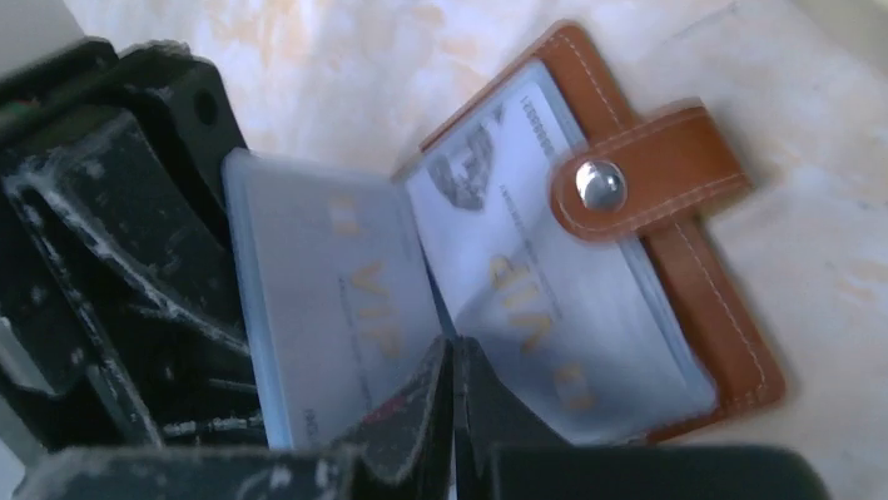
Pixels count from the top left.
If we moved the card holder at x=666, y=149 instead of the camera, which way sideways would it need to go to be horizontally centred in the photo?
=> Left
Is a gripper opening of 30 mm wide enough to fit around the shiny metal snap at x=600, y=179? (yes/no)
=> Yes
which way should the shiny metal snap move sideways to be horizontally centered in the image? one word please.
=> Left
